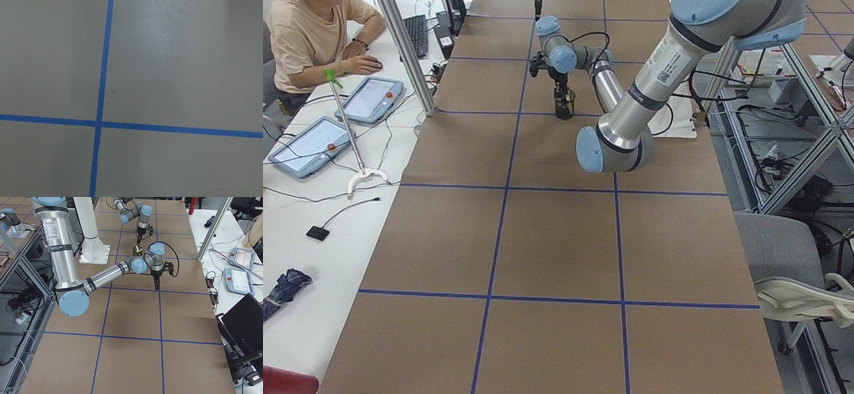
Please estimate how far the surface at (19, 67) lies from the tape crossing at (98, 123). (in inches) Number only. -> 6.9
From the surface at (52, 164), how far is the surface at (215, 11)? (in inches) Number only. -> 15.5
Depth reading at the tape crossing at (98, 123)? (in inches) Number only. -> 12.8
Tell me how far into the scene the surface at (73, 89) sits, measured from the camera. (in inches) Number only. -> 13.1
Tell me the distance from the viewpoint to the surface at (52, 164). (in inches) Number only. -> 12.6
